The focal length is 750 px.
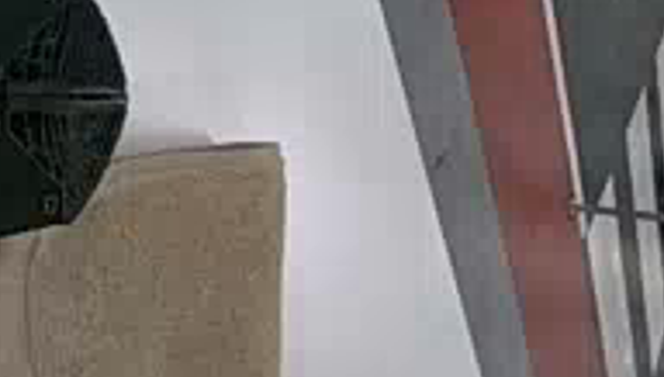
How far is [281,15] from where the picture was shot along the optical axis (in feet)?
1.47

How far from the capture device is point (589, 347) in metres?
4.18

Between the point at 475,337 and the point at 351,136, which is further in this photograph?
the point at 475,337

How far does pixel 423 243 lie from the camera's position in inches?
24.60

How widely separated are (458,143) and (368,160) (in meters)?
2.05

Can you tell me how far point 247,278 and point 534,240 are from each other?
3045mm

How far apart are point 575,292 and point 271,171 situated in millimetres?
3766

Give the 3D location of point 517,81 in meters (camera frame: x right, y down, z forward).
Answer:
(0.753, -0.435, 2.982)

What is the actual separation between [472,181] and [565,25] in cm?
122.0

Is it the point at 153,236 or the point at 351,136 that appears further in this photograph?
the point at 351,136

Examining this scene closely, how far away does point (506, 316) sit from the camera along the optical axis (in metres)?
3.09

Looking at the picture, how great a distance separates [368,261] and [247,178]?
19.5 centimetres

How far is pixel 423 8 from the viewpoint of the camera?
2.25 metres

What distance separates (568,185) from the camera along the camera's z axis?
11.973ft

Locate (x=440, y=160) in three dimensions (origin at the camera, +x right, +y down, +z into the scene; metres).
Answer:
(0.360, -0.093, 2.454)

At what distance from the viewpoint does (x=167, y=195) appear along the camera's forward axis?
1.152ft

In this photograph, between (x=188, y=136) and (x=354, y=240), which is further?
(x=354, y=240)

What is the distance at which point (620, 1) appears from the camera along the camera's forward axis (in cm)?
426.1

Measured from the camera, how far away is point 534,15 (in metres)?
3.07

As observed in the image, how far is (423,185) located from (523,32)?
2.56 metres

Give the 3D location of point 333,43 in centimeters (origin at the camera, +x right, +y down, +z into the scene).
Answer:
(0.2, -9.7, 49.2)

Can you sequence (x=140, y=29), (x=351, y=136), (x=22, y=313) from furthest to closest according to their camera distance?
(x=351, y=136) → (x=140, y=29) → (x=22, y=313)

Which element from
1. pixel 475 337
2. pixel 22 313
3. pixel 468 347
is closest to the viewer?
pixel 22 313
